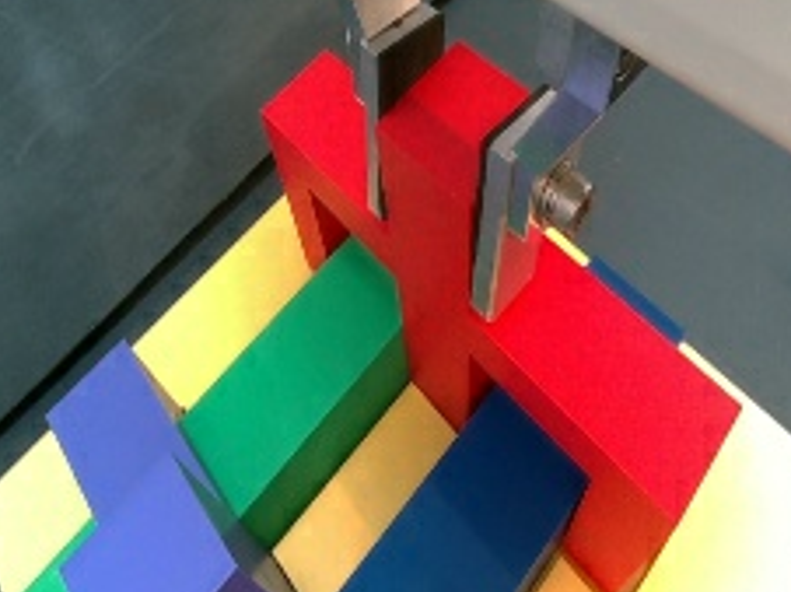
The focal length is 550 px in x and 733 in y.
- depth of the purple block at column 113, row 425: 6.8 inches
